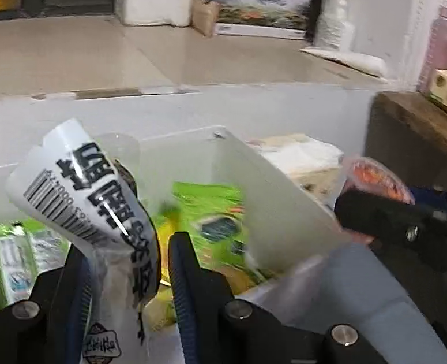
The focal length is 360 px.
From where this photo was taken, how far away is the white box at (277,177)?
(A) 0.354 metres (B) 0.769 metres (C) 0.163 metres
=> A
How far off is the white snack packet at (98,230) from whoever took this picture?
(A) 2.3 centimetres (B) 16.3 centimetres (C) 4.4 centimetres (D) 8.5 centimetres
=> D
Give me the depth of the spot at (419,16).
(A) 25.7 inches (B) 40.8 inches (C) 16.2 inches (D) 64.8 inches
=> A
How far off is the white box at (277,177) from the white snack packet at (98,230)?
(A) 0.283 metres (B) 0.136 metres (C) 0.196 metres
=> A
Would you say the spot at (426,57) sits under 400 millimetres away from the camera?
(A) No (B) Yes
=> A
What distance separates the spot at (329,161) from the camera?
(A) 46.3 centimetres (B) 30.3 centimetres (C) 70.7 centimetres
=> A
